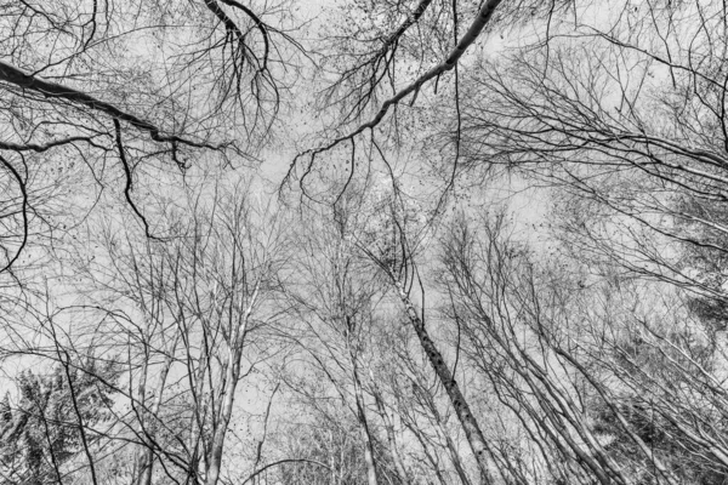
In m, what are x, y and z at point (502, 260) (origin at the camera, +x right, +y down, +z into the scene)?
(1.91, 0.24, 4.81)

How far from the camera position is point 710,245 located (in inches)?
147

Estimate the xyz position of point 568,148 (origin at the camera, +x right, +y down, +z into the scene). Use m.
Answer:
(2.24, -1.03, 3.84)

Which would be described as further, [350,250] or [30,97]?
[350,250]

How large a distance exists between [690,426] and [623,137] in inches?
173

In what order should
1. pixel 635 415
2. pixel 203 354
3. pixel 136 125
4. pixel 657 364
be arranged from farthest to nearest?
pixel 635 415 → pixel 657 364 → pixel 136 125 → pixel 203 354

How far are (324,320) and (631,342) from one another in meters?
6.56

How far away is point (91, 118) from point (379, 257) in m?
4.73

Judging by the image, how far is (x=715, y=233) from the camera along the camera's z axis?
257 inches

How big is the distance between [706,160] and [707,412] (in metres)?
5.53

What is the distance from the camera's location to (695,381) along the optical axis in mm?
5520

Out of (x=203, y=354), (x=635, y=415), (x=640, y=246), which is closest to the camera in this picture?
(x=203, y=354)

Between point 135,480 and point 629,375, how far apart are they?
733 cm

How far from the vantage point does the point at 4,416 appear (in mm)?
3973

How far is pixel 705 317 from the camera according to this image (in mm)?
8047

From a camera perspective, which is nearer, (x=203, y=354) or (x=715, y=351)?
(x=203, y=354)

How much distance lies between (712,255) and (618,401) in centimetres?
450

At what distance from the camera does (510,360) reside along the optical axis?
181 inches

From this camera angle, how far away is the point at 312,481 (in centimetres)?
954

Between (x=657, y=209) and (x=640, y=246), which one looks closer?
(x=657, y=209)

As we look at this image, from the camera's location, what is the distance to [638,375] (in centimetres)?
677

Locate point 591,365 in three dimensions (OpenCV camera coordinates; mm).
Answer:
(4778, 2586, 7344)

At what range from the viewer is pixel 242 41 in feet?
10.8
